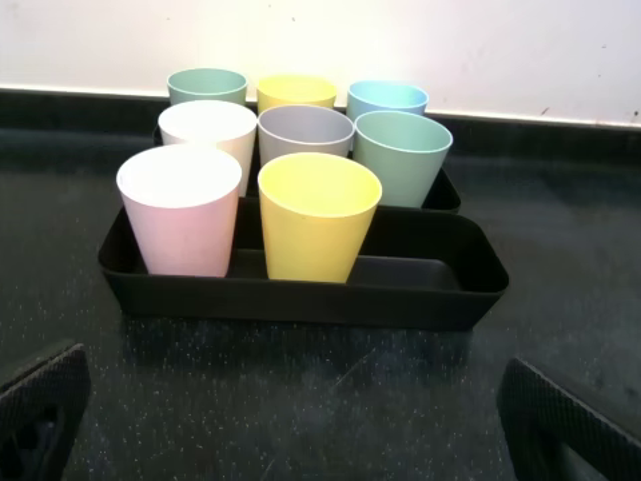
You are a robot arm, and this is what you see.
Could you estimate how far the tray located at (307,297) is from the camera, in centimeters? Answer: Around 26.9 cm.
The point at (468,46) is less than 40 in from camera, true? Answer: Yes.
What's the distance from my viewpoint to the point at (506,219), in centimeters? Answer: Around 43.0 cm.
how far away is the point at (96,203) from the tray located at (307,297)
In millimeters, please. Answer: Around 229 mm.
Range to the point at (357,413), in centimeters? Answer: Around 24.6 cm.
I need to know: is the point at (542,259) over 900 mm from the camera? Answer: No.
